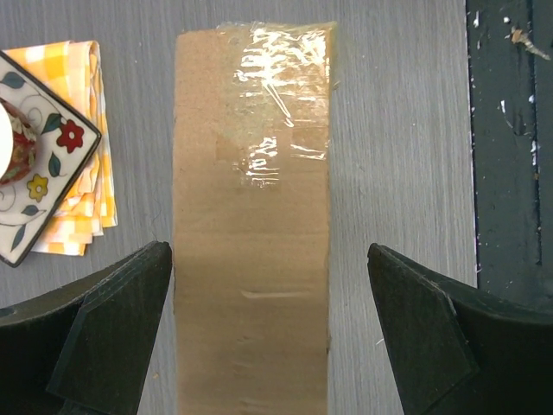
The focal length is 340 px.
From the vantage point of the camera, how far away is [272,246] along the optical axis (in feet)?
0.422

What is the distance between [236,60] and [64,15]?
436 mm

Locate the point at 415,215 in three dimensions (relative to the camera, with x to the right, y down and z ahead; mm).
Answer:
(151, 7, 371)

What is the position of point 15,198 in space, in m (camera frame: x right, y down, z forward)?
(-0.333, -0.014, 0.427)

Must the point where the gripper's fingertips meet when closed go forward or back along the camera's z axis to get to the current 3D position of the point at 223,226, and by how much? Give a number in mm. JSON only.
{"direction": "back", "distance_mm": 19}

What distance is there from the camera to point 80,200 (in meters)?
0.415

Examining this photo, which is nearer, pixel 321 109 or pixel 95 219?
pixel 321 109

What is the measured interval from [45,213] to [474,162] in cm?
50.3

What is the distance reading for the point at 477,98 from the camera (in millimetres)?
356

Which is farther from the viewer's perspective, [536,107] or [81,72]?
[81,72]

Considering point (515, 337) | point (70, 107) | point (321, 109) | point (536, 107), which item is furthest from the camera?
point (70, 107)

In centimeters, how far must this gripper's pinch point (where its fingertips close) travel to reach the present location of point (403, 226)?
26.6

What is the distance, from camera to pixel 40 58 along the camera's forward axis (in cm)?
41.1

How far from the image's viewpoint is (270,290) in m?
0.129

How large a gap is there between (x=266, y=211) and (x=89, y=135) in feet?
1.184

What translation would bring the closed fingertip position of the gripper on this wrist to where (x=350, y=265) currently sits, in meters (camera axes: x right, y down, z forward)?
(0.086, 0.046, 0.236)

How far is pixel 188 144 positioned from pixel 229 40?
4.2 centimetres

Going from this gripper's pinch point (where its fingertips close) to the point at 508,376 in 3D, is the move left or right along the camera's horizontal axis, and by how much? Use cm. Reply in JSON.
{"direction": "right", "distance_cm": 4.6}

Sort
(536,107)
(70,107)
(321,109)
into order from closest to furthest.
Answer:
(321,109), (536,107), (70,107)

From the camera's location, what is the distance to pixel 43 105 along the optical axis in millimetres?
409

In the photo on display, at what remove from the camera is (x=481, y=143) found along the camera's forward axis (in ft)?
1.172

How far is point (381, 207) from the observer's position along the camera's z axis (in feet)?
1.236

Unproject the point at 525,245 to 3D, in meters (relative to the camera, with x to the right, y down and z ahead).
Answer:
(0.262, 0.038, 0.354)

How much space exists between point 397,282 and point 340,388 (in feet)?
1.094

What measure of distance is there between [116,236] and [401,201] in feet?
1.142

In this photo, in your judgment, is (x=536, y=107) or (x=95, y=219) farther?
(x=95, y=219)

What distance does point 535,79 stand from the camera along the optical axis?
0.344m
